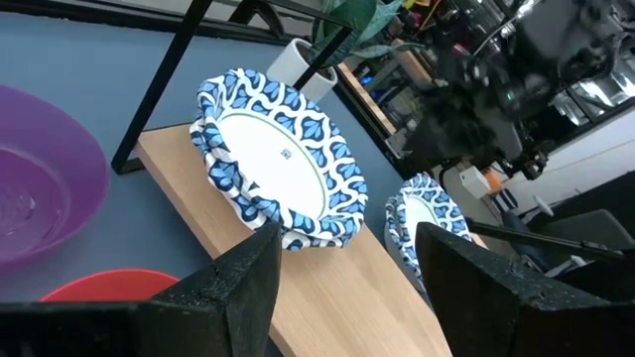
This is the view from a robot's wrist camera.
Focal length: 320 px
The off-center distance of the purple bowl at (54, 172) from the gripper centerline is 21.2 centimetres left.
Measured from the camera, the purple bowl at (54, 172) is 24.1 centimetres away.
